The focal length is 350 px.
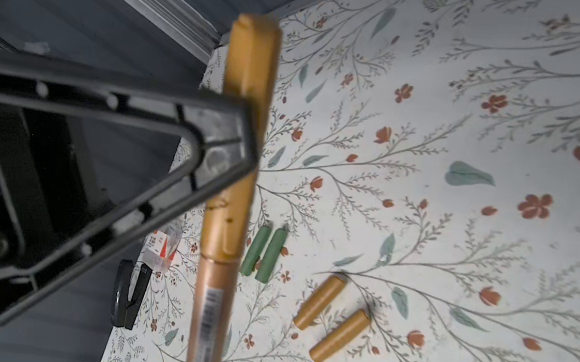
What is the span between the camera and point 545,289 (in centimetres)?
24.6

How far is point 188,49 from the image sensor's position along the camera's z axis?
2.203 ft

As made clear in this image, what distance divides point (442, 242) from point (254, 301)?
18.5 centimetres

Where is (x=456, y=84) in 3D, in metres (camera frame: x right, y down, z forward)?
(0.128, -0.071, 0.336)

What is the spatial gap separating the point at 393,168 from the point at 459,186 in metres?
0.055

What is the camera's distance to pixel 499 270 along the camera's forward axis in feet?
0.862

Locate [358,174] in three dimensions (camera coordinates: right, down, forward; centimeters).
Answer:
(6.0, -0.4, 35.9)

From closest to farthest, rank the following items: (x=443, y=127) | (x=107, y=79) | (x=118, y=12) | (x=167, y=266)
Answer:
(x=107, y=79) < (x=443, y=127) < (x=167, y=266) < (x=118, y=12)

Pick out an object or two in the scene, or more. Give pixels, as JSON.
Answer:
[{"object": "golden-brown pen", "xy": [216, 256]}]

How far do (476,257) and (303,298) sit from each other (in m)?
0.140

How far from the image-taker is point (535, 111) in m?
0.292

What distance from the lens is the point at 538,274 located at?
251 mm

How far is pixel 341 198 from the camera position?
359 millimetres

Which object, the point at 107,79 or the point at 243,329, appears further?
the point at 243,329

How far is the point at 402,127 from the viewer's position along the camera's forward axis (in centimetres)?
34.9

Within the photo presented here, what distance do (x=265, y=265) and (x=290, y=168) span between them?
0.111m

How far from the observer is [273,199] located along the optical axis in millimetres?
414

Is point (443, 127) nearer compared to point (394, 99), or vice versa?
point (443, 127)
